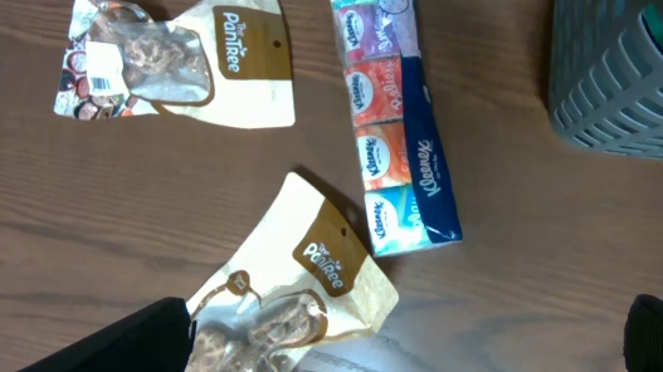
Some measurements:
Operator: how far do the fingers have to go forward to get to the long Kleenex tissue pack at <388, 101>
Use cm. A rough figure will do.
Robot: 26 cm.
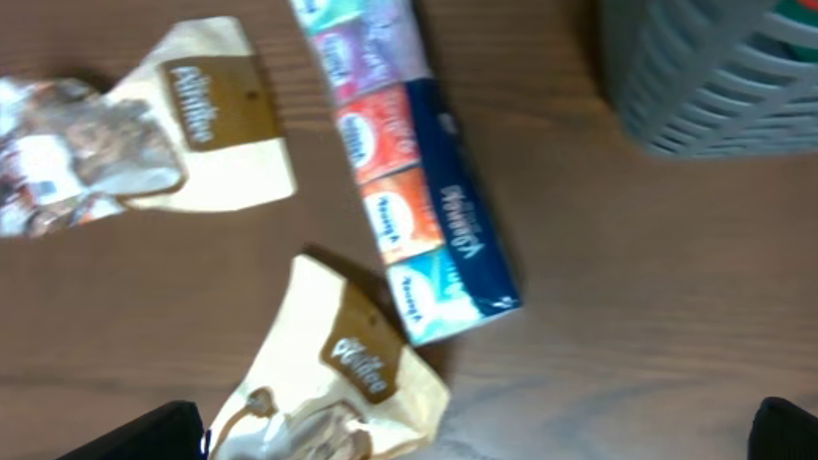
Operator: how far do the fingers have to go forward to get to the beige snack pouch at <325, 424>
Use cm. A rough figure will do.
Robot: 19 cm.
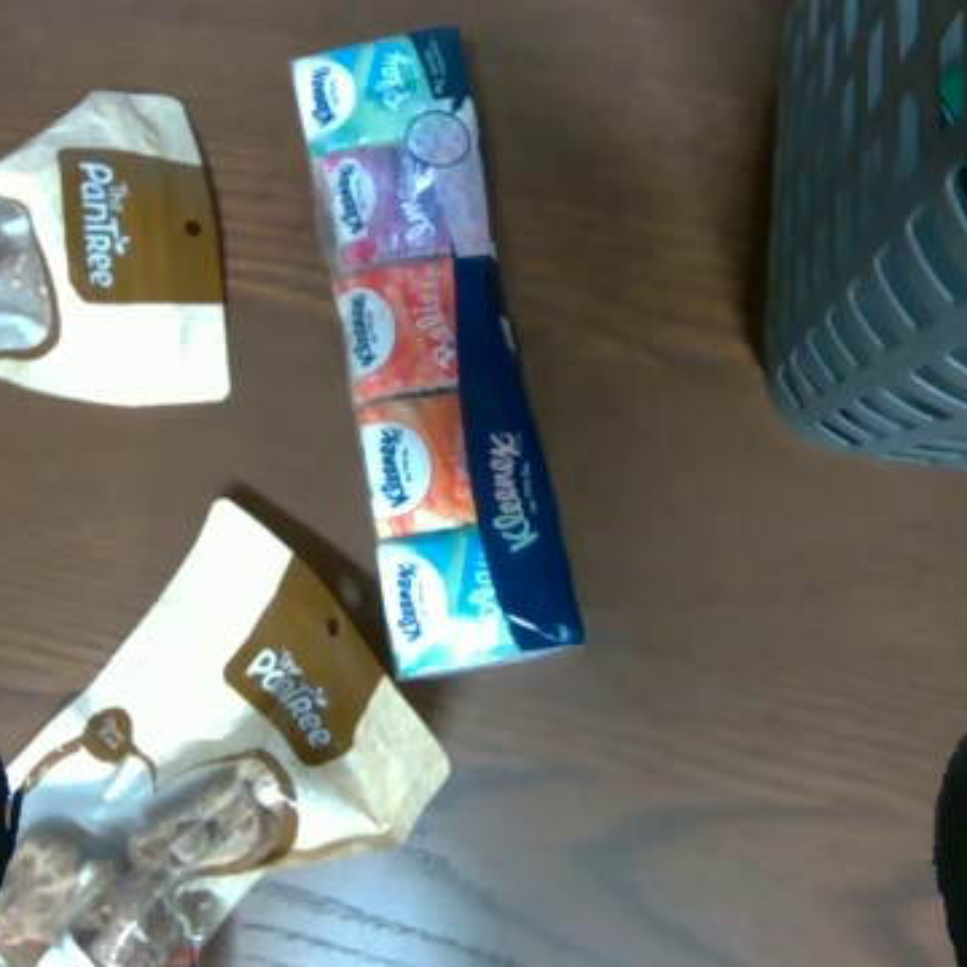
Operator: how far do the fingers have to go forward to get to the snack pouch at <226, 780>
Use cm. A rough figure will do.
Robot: 19 cm.
